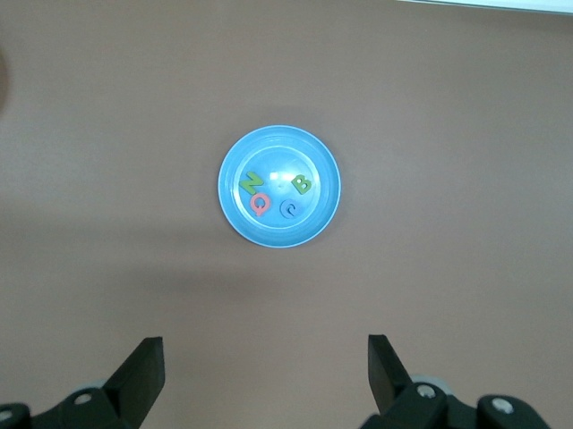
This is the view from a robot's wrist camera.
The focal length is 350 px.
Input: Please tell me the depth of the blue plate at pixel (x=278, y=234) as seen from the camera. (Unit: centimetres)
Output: 57.2 cm
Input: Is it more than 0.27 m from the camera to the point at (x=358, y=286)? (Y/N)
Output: Y
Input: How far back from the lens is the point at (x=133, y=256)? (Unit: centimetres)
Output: 58.5 cm
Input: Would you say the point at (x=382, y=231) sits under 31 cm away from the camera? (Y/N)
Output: N
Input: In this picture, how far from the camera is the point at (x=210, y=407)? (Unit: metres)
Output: 0.599 m
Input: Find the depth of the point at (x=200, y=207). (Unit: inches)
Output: 22.9 in
